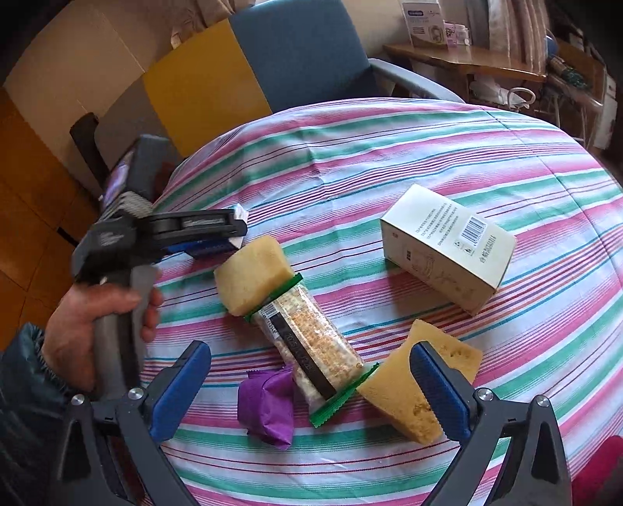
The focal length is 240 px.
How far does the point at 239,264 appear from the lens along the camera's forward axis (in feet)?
0.69

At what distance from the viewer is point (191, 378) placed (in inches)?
3.52

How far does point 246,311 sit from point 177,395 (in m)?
0.12

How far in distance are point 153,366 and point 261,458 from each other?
0.546 ft

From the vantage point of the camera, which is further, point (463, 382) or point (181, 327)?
point (181, 327)

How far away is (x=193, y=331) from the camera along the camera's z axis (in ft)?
0.76

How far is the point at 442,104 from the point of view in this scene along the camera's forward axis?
0.29 metres

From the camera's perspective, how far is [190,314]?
0.24 m

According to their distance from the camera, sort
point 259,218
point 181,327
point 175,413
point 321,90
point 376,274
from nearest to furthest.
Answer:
1. point 175,413
2. point 376,274
3. point 181,327
4. point 259,218
5. point 321,90

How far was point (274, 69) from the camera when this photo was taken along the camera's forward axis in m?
0.55

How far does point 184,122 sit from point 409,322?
0.90m

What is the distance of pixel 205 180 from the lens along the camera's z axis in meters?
0.33

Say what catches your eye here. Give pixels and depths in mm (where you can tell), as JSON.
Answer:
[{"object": "yellow sponge", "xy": [397, 383], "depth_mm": 121}, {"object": "striped tablecloth", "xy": [389, 148], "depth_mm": 274}, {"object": "tissue pack", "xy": [239, 213]}, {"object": "purple wrapper", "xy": [268, 404], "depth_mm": 137}, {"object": "pale carton", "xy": [447, 245], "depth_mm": 138}, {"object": "cracker pack", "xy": [308, 346], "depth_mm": 164}]

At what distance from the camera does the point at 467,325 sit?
0.15 meters

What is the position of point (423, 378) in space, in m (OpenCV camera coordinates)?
(0.053, 0.050, 0.093)

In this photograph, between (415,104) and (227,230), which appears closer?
(227,230)

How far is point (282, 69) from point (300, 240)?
691 millimetres

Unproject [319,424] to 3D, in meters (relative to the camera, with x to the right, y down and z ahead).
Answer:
(0.007, 0.105, 0.139)
